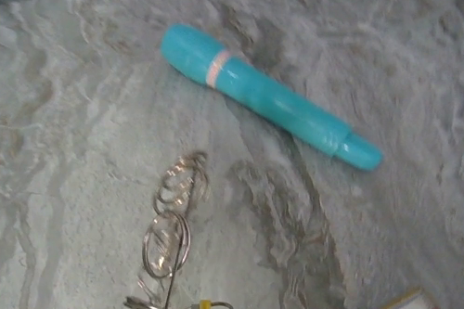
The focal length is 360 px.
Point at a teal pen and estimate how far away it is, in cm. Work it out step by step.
Pixel: (188, 49)
Edge pixels: (164, 34), (374, 168)
Apparent size = sqrt((374 - 164)^2 + (168 - 34)^2) = 249 px
Physical size: about 23.4 cm
Depth = focal length * physical size / apparent size = 360 * 23.4 / 249 = 33.8 cm
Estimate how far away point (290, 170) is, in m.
0.332
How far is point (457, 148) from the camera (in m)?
0.348
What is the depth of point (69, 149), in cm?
33.6
